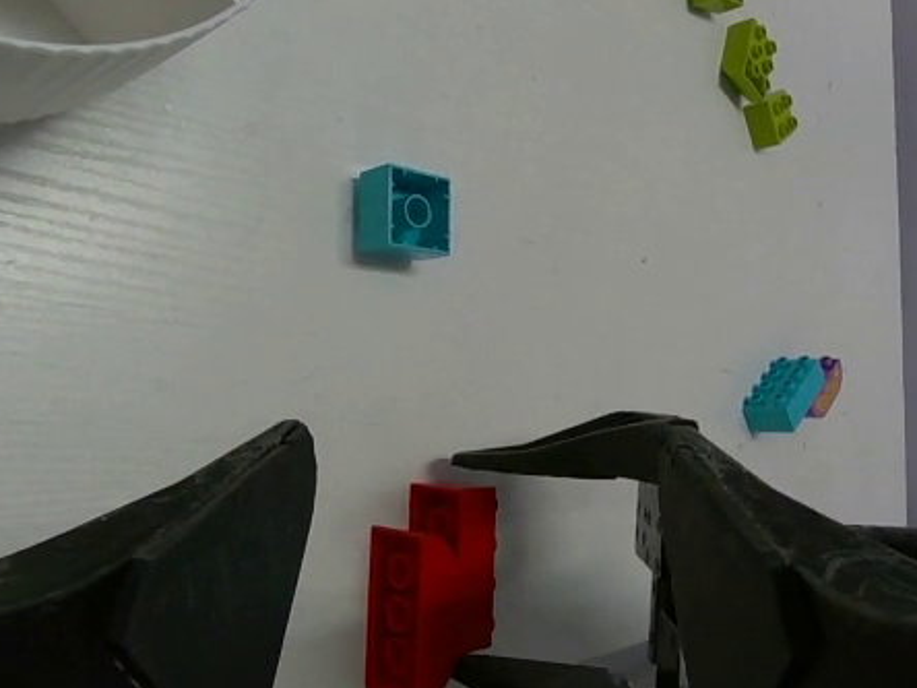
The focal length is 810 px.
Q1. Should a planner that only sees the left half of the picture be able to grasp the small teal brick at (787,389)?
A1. No

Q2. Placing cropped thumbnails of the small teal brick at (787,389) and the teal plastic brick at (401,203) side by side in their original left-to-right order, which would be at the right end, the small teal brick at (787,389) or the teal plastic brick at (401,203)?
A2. The small teal brick

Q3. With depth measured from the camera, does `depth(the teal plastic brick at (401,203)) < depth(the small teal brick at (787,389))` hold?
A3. Yes

